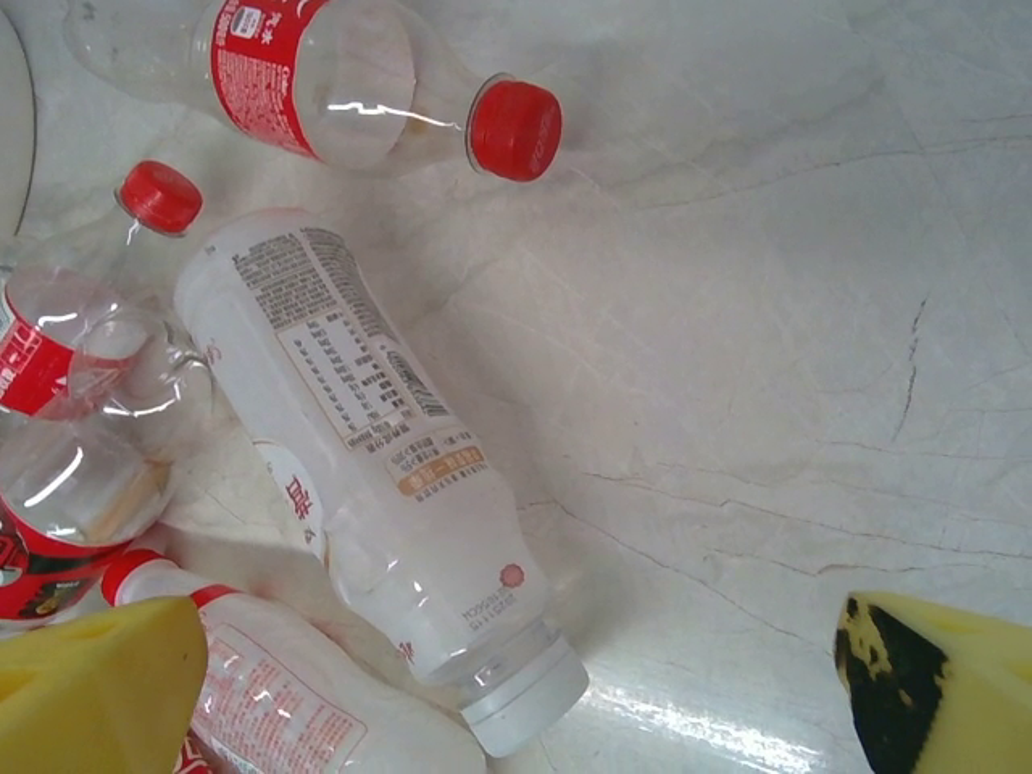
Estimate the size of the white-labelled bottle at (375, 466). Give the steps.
Real size ~ 19.3 cm
Edges: (221, 231), (546, 727)
Size in pixels = sqrt((546 - 221)**2 + (727 - 231)**2) = 593 px
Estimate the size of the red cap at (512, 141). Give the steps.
Real size ~ 2.9 cm
Edges: (504, 176), (527, 82)
Size in pixels = sqrt((527 - 504)**2 + (176 - 82)**2) = 97 px
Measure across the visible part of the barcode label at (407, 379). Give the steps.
Real size ~ 2.7 cm
Edges: (387, 356), (440, 416)
Size in pixels = sqrt((440 - 387)**2 + (416 - 356)**2) = 80 px
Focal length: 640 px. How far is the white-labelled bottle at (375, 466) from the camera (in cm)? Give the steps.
Depth = focal length * real size / size in pixels = 640 * 19.3 / 593 = 20.8 cm
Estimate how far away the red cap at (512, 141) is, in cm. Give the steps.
Depth = focal length * real size / size in pixels = 640 * 2.9 / 97 = 19.1 cm
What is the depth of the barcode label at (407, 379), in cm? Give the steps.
Depth = focal length * real size / size in pixels = 640 * 2.7 / 80 = 21.6 cm
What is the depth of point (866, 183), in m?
0.194
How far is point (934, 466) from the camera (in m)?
0.186
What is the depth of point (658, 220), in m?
0.221
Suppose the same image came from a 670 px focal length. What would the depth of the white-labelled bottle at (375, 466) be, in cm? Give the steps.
Depth = focal length * real size / size in pixels = 670 * 19.3 / 593 = 21.8 cm
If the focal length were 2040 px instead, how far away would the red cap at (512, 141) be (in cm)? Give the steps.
Depth = focal length * real size / size in pixels = 2040 * 2.9 / 97 = 61.0 cm
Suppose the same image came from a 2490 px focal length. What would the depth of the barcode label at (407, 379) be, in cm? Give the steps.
Depth = focal length * real size / size in pixels = 2490 * 2.7 / 80 = 84.0 cm
